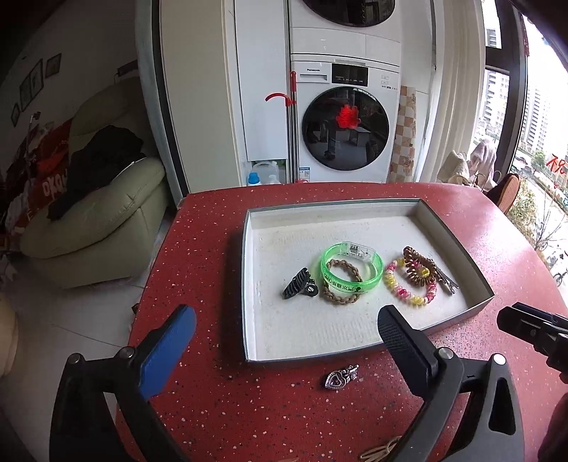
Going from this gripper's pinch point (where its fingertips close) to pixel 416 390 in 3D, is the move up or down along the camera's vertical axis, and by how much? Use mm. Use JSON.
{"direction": "down", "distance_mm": 22}

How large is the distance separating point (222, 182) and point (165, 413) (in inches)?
36.71

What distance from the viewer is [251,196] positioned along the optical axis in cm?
40.6

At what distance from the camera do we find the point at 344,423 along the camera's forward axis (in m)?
0.137

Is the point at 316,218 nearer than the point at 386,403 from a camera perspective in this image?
No

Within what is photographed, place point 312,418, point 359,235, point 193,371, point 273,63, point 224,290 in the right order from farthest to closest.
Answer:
point 273,63, point 359,235, point 224,290, point 193,371, point 312,418

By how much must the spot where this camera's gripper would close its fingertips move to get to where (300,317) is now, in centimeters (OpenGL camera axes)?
(1.4, -4.2, -8.8)

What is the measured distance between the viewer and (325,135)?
1.071 metres

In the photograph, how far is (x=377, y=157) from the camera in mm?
1155

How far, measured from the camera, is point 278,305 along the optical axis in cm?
23.0

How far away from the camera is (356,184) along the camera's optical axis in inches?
16.92

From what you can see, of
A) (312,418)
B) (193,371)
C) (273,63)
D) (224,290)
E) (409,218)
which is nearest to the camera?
(312,418)

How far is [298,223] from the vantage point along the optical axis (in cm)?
32.7

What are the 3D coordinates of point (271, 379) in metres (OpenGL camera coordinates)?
(-0.014, -0.125, -0.174)

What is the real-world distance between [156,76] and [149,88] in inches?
2.37

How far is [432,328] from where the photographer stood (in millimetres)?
169

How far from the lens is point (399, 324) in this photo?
0.276ft

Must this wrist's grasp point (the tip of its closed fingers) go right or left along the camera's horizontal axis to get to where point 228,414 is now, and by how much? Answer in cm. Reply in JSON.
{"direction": "left", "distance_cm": 5.2}

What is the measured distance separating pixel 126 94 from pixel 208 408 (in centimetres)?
149.1

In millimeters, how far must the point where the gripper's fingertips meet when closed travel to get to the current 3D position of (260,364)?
70

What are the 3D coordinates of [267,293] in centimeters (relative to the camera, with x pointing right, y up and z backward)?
(-2.1, -5.7, -24.3)

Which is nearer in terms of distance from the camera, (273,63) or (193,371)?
(193,371)

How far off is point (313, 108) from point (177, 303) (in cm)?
108.4

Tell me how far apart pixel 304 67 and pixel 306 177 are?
634 mm

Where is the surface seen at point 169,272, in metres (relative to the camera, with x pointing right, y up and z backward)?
(-0.164, -0.041, -0.275)

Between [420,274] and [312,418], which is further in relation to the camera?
[420,274]

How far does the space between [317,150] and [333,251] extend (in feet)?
3.318
